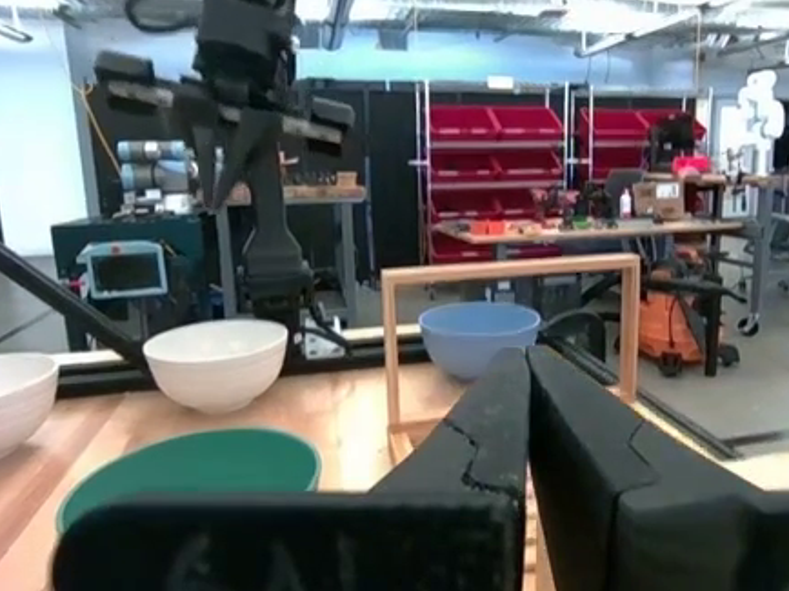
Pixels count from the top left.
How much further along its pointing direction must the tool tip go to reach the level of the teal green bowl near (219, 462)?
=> 25.7 centimetres
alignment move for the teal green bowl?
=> Left: 19.1 centimetres, down: 22.9 centimetres
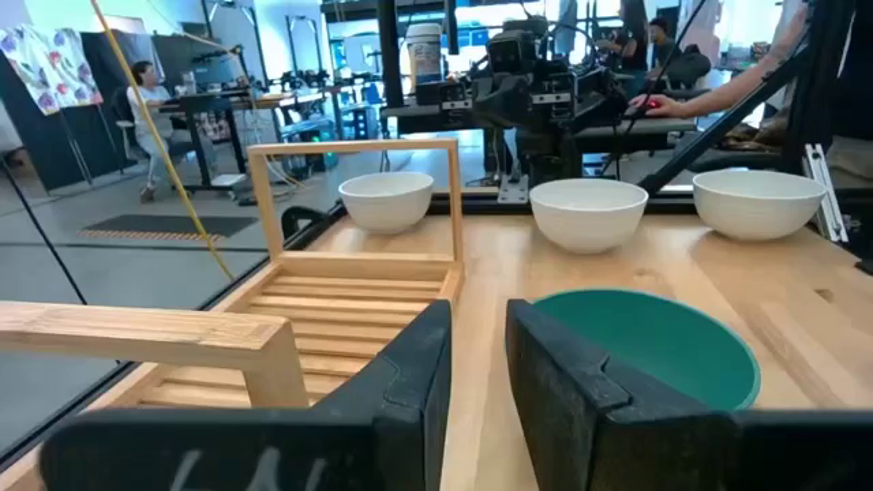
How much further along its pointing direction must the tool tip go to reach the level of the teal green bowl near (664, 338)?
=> 18.3 centimetres
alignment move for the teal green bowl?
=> Right: 15.3 centimetres, down: 11.5 centimetres
